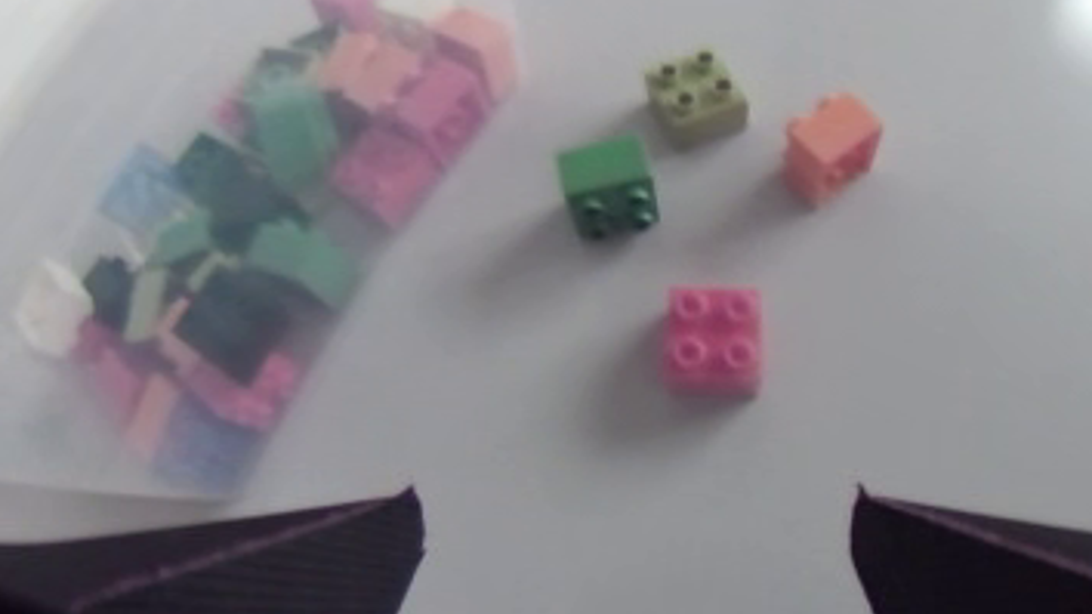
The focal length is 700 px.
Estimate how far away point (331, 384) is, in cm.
25.7
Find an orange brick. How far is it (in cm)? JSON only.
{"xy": [828, 143], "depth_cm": 23.3}
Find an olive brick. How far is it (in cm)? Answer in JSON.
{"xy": [695, 97], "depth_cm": 25.5}
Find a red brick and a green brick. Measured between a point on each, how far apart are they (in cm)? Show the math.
Red brick: pixel (714, 340), depth ≈ 22.5 cm
Green brick: pixel (612, 186), depth ≈ 23.6 cm
Offset across the image ≈ 6.2 cm
Depth offset = 23.6 − 22.5 = 1.1 cm
Distance = √(offset across the image² + depth offset²) = √(6.2² + 1.1²) = 6.3 cm
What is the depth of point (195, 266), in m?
0.177
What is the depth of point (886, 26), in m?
0.287
